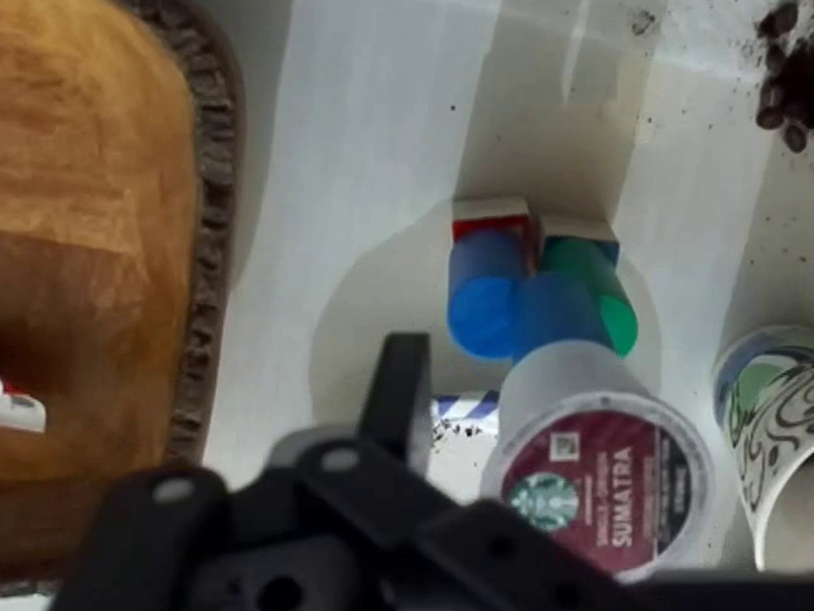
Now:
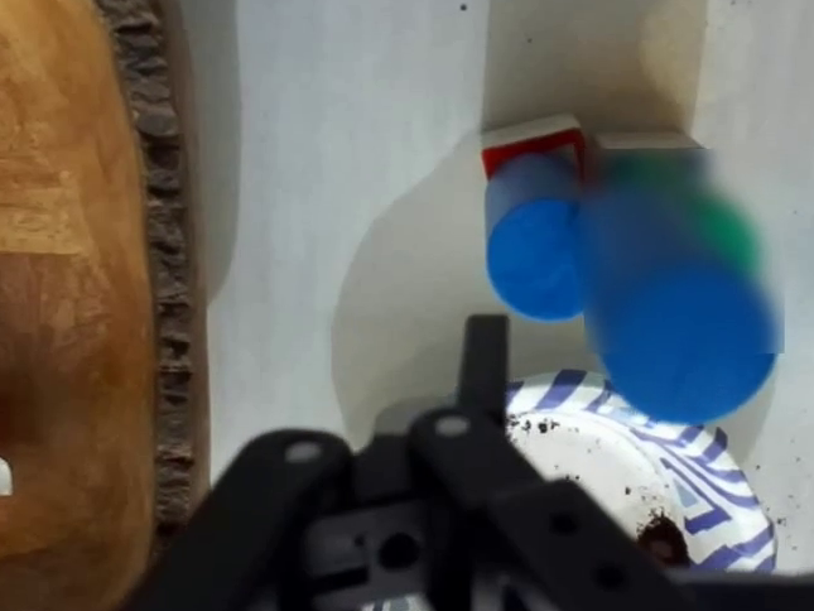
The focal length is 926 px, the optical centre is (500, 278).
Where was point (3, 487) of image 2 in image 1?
[37, 426]
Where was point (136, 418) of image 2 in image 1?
[158, 386]
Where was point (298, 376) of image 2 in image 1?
[281, 370]
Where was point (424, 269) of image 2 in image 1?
[394, 299]
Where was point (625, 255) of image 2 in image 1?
[539, 330]
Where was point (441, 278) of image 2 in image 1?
[405, 309]
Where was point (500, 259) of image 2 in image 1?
[456, 312]
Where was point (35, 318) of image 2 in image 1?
[84, 297]
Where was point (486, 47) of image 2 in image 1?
[466, 139]
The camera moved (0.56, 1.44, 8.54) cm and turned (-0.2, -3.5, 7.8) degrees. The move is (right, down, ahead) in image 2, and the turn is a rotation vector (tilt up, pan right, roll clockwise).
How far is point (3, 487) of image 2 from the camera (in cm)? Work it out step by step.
In image 1: (37, 426)
Lens distortion: small
Corrected for the turn = (37, 426) rotated by (0.2, 3.5, -7.8) degrees = (129, 475)
Parallax in x = 129 - 3 = 126 px
Pixels from centre = 129 - 500 = -371 px
Depth = (focal length * move right - pixels from centre * move ahead) / parallax = (926 * 0.56 - (-371) * 8.54) / 126 = (518.56 - (-3168.34)) / 126 = 3686.9 / 126 = 29.3 cm
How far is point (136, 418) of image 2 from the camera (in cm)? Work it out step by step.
In image 1: (158, 386)
Lens distortion: small
Corrected for the turn = (158, 386) rotated by (0.2, 3.5, -7.8) degrees = (238, 421)
Parallax in x = 238 - 136 = 102 px
Pixels from centre = 238 - 500 = -262 px
Depth = (focal length * move right - pixels from centre * move ahead) / parallax = (926 * 0.56 - (-262) * 8.54) / 102 = (518.56 - (-2237.48)) / 102 = 2756.04 / 102 = 27.0 cm
